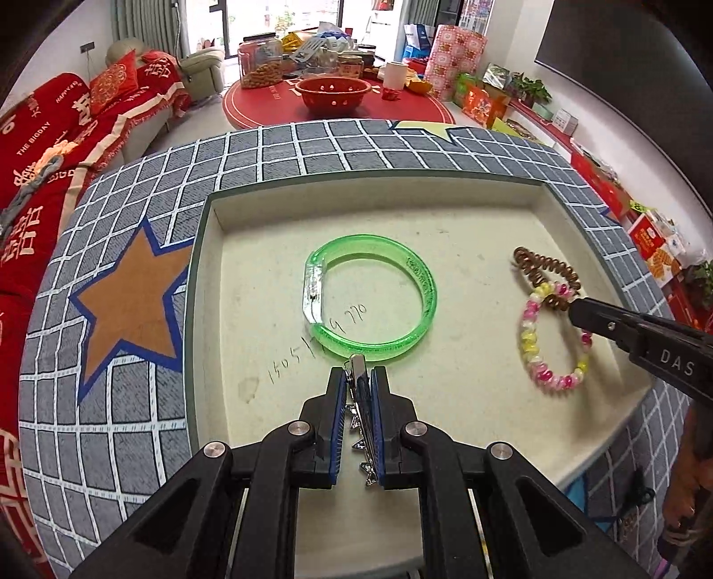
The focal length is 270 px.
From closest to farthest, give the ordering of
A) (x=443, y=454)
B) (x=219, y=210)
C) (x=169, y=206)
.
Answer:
(x=443, y=454)
(x=219, y=210)
(x=169, y=206)

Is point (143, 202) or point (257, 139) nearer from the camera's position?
point (143, 202)

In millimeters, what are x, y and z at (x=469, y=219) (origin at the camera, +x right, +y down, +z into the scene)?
(87, -68, 199)

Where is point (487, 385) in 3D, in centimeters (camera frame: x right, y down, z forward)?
(7.0, 4.4, 13.5)

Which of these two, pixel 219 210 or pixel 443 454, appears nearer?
pixel 443 454

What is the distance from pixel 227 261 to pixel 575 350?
24.5 cm

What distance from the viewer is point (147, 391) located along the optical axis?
0.12 m

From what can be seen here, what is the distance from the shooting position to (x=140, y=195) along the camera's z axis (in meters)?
0.20

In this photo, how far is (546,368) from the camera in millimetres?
135

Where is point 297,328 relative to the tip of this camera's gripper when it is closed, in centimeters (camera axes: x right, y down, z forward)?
(-3.3, -2.3, 1.2)

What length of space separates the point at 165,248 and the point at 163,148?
176.5 cm

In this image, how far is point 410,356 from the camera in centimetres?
14.0

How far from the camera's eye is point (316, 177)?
0.16 meters

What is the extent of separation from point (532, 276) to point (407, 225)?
0.10 m

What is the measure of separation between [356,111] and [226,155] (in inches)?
18.30

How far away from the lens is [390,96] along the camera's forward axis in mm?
622

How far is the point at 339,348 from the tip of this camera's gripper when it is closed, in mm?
17

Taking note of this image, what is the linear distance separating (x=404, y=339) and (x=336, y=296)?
0.04 metres

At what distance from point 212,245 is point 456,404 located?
0.17 metres

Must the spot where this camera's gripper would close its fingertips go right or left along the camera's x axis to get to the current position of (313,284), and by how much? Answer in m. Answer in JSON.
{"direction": "left", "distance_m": 0.024}

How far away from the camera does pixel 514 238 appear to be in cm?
19.7

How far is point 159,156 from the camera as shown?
231mm

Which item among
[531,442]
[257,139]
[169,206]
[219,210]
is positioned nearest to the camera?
[531,442]

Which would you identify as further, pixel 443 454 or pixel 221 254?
pixel 221 254

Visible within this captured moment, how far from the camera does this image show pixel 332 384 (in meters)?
0.10

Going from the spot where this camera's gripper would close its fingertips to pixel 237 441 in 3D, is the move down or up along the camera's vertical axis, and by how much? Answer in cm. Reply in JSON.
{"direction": "down", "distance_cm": 3.1}

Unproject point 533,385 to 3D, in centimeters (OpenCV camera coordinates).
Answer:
(10.4, 4.8, 13.6)
